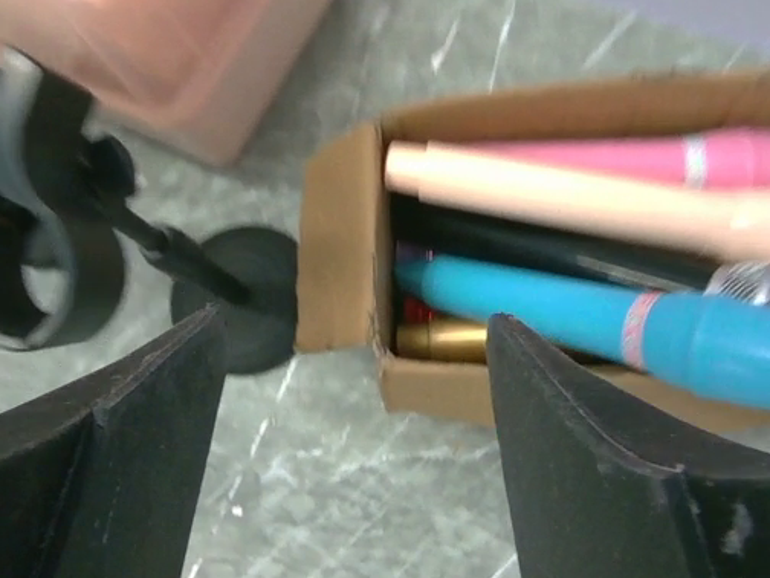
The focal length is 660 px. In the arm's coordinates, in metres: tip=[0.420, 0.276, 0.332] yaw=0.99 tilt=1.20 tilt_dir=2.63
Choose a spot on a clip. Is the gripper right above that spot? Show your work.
Clip: pixel (25, 239)
Spot straight below the gripper: (435, 407)
Error right in the image ~ -0.127 m
Error up in the image ~ 0.044 m
Image right, in the arm's axes = (cos(yaw), sin(yaw)) = (cos(0.99), sin(0.99)) = (0.549, 0.836)
Image up, in the arm's axes = (-sin(yaw), cos(yaw)) = (-0.836, 0.549)
Move = error right * image right + error up * image up = -0.127 * (0.549, 0.836) + 0.044 * (-0.836, 0.549) = (-0.107, -0.082) m
Target = tip + move = (0.420, 0.276) + (-0.107, -0.082) = (0.313, 0.194) m
Distance to move = sqrt((-0.107)**2 + (-0.082)**2) = 0.135 m
Lined up (within 0.02 m)? 0.135 >= 0.02, so no
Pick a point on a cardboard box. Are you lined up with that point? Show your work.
Cardboard box: pixel (346, 245)
Spot straight below the gripper: (435, 407)
Error right in the image ~ -0.043 m
Error up in the image ~ 0.082 m
Image right, in the arm's axes = (cos(yaw), sin(yaw)) = (cos(0.99), sin(0.99)) = (0.549, 0.836)
Image up, in the arm's axes = (-sin(yaw), cos(yaw)) = (-0.836, 0.549)
Move = error right * image right + error up * image up = -0.043 * (0.549, 0.836) + 0.082 * (-0.836, 0.549) = (-0.092, 0.009) m
Target = tip + move = (0.420, 0.276) + (-0.092, 0.009) = (0.328, 0.285) m
Distance to move = sqrt((-0.092)**2 + 0.009**2) = 0.092 m
Lined up (within 0.02 m)? 0.092 >= 0.02, so no
